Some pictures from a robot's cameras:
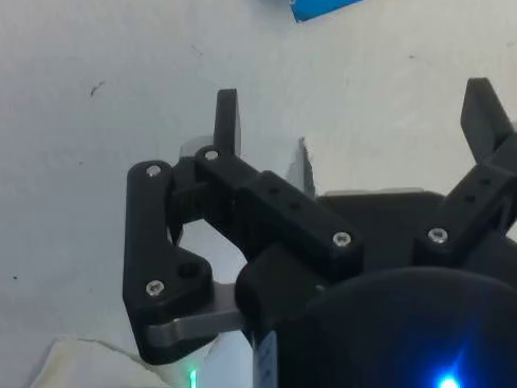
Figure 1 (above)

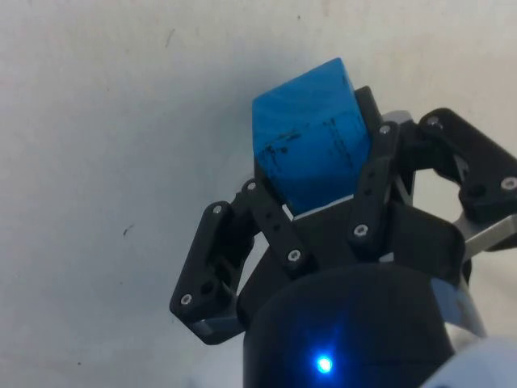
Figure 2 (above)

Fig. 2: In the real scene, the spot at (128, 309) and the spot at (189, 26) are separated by 29.1 cm, point to point.
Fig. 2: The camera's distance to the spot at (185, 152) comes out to 36.9 cm.
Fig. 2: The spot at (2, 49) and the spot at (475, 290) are 44.7 cm apart.
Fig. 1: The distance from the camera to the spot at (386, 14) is 43.5 cm.
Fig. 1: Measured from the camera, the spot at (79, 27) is 43.4 cm away.
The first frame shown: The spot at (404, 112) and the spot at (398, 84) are 2.6 cm apart.
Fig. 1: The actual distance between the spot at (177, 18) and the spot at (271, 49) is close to 6.8 cm.
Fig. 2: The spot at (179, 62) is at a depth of 32.4 cm.
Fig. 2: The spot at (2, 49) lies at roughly 31.5 cm from the camera.
